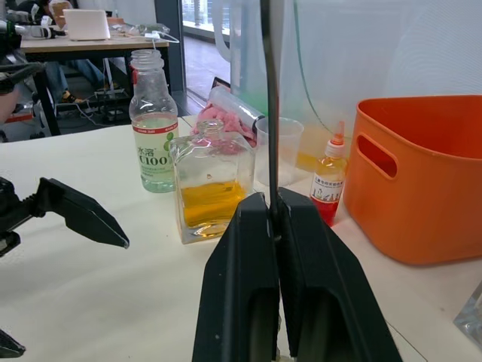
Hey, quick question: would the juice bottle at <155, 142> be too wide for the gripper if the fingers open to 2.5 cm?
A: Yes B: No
A
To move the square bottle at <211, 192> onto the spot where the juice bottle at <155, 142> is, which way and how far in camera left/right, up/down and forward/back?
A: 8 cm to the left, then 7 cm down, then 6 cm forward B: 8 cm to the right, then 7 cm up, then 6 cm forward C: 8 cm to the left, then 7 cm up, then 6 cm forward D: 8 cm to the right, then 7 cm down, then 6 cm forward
C
